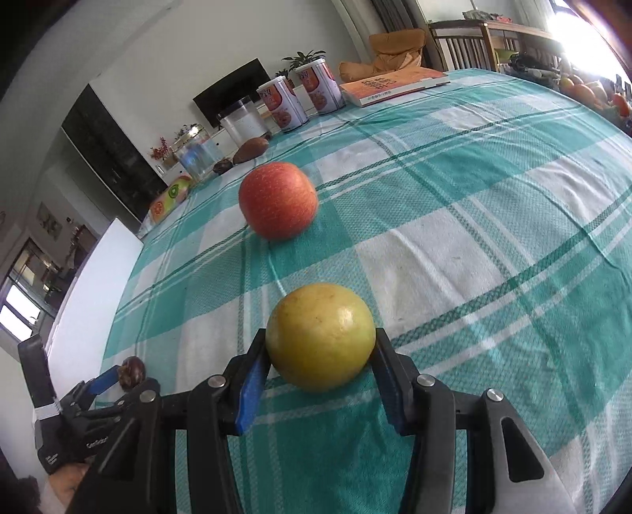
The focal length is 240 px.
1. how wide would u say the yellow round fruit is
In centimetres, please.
~4.6 cm.
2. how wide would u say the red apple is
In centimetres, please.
~6.0 cm.
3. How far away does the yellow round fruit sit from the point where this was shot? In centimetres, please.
~8.4 cm.
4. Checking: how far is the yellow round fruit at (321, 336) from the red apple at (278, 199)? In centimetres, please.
~11.9 cm.
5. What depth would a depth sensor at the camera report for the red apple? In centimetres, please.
~17.1 cm.
